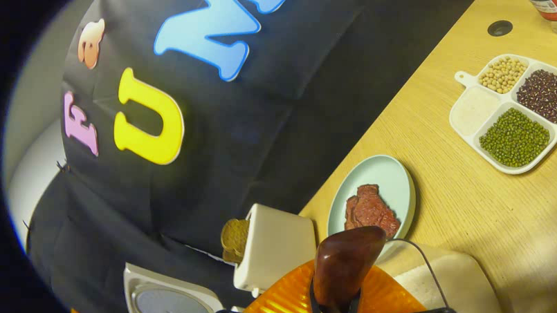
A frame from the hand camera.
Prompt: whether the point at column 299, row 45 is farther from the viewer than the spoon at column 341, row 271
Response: Yes

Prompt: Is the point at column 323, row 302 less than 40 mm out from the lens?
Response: No

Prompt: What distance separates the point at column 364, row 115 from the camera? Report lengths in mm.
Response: Around 501 mm

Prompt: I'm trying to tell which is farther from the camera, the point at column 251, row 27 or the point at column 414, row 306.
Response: The point at column 251, row 27

